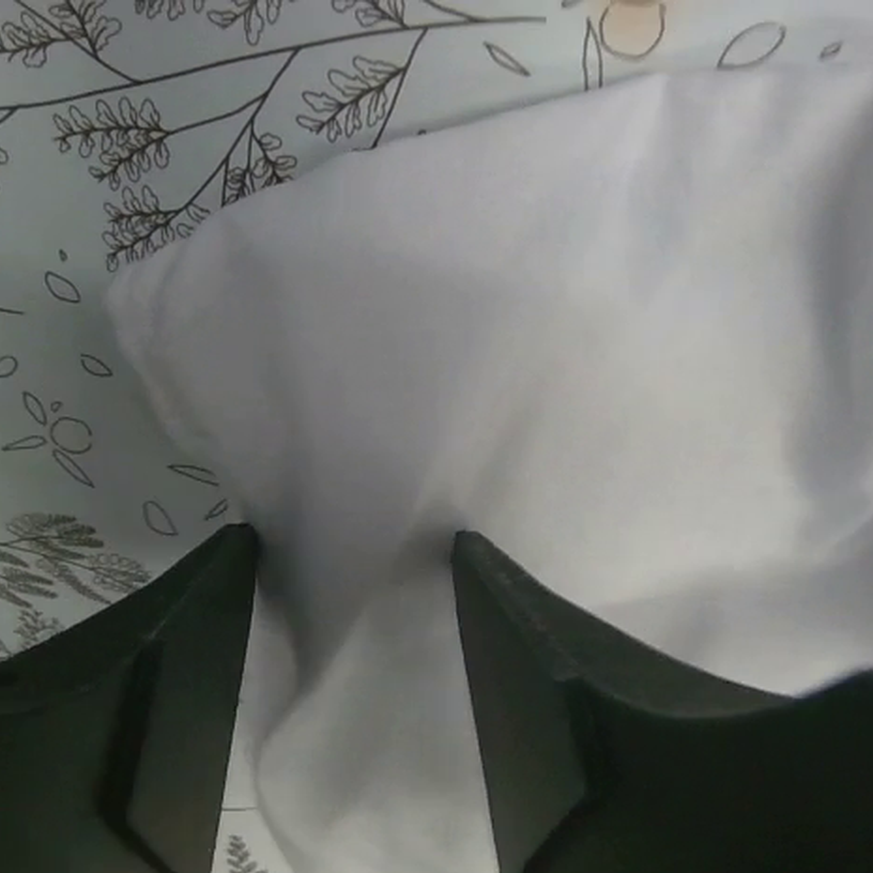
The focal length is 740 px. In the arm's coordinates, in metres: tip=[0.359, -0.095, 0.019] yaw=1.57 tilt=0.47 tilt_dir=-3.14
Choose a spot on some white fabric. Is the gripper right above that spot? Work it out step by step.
White fabric: pixel (639, 329)
Going straight down, the gripper lands at: (352, 546)
Error right in the picture ≈ 0.052 m
Error up in the picture ≈ 0.044 m
Picture right, in the arm's axes = (cos(yaw), sin(yaw)) = (cos(1.57), sin(1.57)) = (0.001, 1.000)
Picture up, in the arm's axes = (-sin(yaw), cos(yaw)) = (-1.000, 0.001)
Move = error right × picture right + error up × picture up = 0.052 × (0.001, 1.000) + 0.044 × (-1.000, 0.001) = (-0.044, 0.052) m
Target = tip + move = (0.359, -0.095) + (-0.044, 0.052) = (0.315, -0.043) m
Length of the move = √((-0.044)² + 0.052²) = 0.068 m
Lined up (within 0.02 m)? 0.068 ≥ 0.02, so no
